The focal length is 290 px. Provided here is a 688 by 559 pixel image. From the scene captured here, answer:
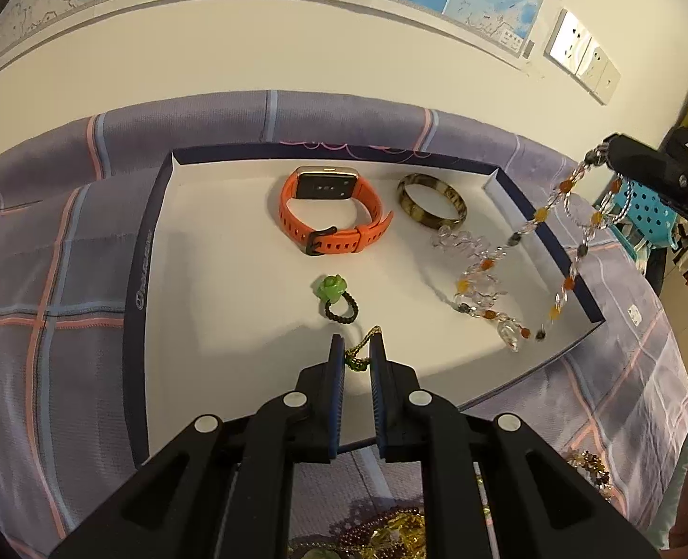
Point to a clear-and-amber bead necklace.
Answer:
(516,239)

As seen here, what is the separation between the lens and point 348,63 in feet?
0.708

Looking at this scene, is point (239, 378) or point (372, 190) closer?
point (239, 378)

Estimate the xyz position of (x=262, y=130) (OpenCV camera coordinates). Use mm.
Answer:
(-73, -130, 224)

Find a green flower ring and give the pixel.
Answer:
(336, 295)

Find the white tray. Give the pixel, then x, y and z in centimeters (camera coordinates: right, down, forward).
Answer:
[239,258], at (-5.9, -1.2, 15.6)

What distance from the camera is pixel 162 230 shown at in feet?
0.470

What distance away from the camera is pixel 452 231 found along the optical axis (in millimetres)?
208

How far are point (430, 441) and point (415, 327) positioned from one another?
0.097 meters

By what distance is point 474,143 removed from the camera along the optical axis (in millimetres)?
304

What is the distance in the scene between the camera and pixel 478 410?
13.5 cm

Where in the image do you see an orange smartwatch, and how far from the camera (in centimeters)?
(331, 210), 19.3 centimeters

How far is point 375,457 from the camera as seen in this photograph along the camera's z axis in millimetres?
113

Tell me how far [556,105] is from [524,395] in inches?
17.31

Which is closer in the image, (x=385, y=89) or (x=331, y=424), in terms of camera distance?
(x=331, y=424)

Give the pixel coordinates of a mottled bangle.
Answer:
[430,200]

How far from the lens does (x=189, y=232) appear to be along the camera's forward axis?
0.510 feet

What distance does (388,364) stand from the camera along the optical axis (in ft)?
0.319

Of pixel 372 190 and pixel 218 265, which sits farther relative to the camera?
pixel 372 190

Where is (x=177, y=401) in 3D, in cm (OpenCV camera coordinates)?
(-7.4, 5.4, 10.4)

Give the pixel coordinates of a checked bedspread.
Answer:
(45, 258)

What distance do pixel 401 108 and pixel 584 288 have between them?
24.5 cm

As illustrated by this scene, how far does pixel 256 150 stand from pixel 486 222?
0.657 feet
